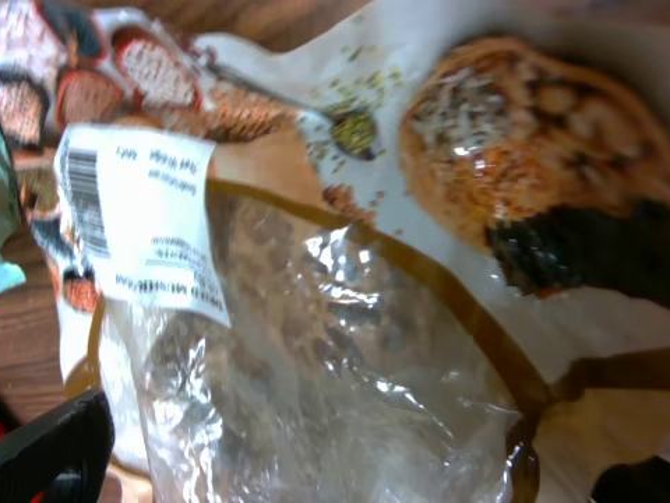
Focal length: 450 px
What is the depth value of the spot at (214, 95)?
0.11 m
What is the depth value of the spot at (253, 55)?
0.10 m
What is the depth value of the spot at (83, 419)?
0.08 m
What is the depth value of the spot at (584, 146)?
0.08 m
